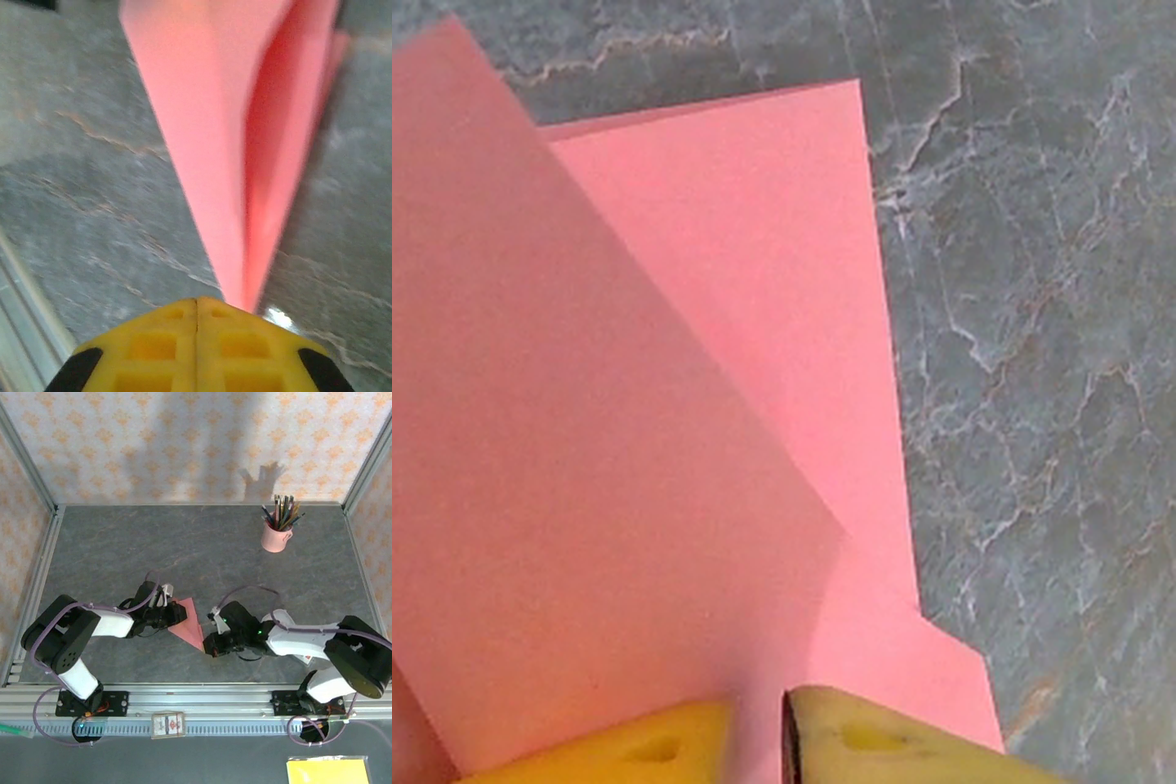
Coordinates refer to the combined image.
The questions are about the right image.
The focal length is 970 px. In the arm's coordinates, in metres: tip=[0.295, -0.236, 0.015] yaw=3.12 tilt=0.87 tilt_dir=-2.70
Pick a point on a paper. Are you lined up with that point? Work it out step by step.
Paper: pixel (452, 459)
Going straight down, the gripper lands at: (735, 737)
Offset right in the image ≈ -0.029 m
Offset up in the image ≈ 0.032 m
Image right, in the arm's axes = (cos(yaw), sin(yaw)) = (cos(3.12), sin(3.12)) = (-1.000, 0.022)
Image up, in the arm's axes = (-sin(yaw), cos(yaw)) = (-0.022, -1.000)
Move = offset right × image right + offset up × image up = -0.029 × (-1.000, 0.022) + 0.032 × (-0.022, -1.000) = (0.028, -0.033) m
Goal = tip + move = (0.295, -0.236) + (0.028, -0.033) = (0.323, -0.269) m
Distance to move = √(0.028² + (-0.033)²) = 0.043 m
Lined up (within 0.02 m)? 0.043 ≥ 0.02, so no
